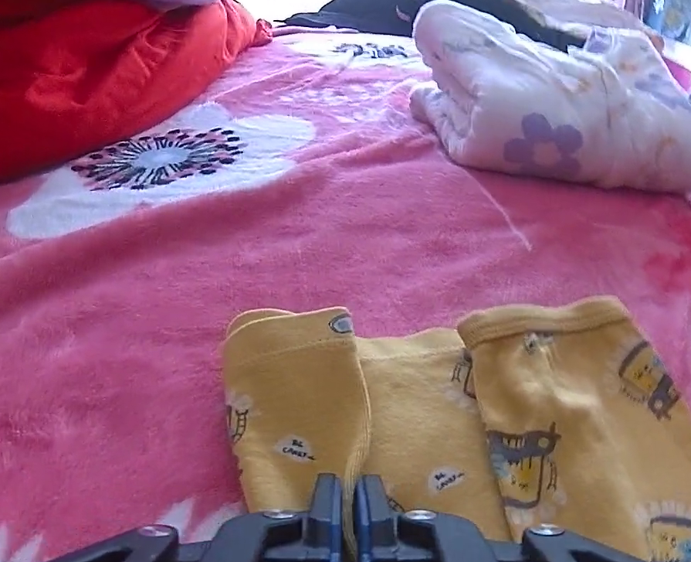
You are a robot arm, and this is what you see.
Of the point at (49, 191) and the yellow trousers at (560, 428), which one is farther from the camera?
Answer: point at (49, 191)
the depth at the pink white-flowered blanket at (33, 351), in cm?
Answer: 19.4
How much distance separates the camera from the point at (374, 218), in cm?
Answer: 29.5
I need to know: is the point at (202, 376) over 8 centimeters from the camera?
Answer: yes
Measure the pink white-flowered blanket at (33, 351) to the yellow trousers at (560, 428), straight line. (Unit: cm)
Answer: 18.9
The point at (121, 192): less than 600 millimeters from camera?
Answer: yes
